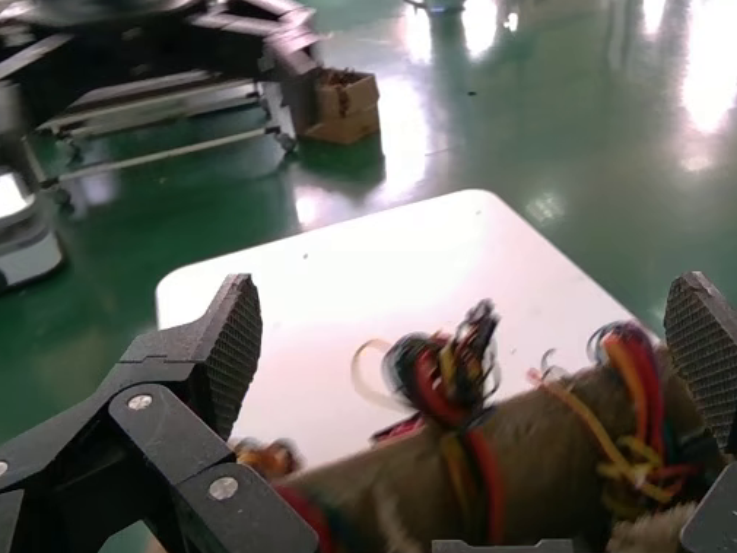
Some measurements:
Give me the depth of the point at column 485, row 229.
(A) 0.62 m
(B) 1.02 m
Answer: (B)
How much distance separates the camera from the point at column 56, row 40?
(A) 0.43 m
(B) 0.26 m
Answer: (B)
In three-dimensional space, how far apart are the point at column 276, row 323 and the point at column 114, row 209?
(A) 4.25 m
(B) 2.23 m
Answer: (B)
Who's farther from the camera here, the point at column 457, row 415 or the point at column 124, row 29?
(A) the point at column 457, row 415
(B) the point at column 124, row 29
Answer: (A)
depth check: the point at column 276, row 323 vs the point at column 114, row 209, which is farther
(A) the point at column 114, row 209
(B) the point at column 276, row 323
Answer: (A)
